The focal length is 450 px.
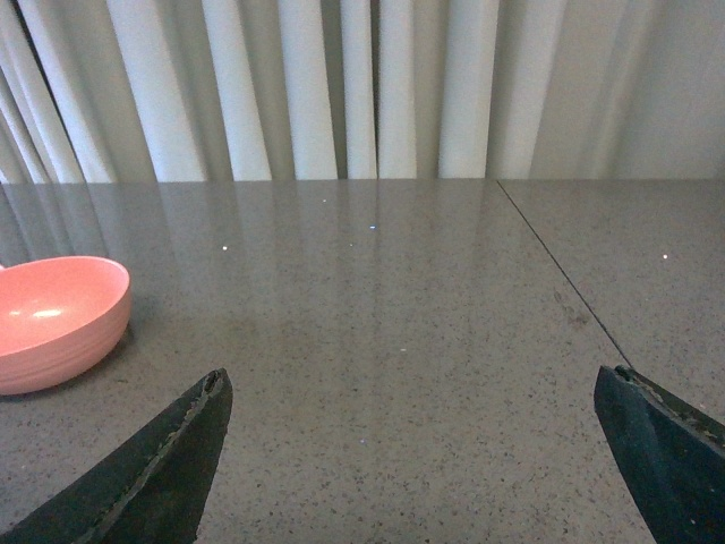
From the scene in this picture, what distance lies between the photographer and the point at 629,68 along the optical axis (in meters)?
0.655

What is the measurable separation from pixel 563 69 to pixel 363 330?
528 millimetres

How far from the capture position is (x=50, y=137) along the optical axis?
0.695 m

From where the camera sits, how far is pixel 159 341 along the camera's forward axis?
36.9 cm

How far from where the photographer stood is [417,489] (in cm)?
24.9

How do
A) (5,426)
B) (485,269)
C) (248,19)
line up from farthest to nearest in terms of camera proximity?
(248,19), (485,269), (5,426)

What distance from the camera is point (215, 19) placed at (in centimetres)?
60.9

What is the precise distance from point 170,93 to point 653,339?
0.684m

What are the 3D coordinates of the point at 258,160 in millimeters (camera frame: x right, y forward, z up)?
(-167, 723, 188)

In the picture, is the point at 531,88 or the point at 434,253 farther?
the point at 531,88

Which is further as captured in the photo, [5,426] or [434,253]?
[434,253]

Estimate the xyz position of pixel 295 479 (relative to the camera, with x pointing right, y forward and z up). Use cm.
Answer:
(-3.9, 25.6, -11.5)

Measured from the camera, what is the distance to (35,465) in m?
0.267

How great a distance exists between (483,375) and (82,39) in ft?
2.360

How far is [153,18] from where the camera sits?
612 millimetres

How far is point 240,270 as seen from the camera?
0.473 metres

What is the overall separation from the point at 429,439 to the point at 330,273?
0.735 feet
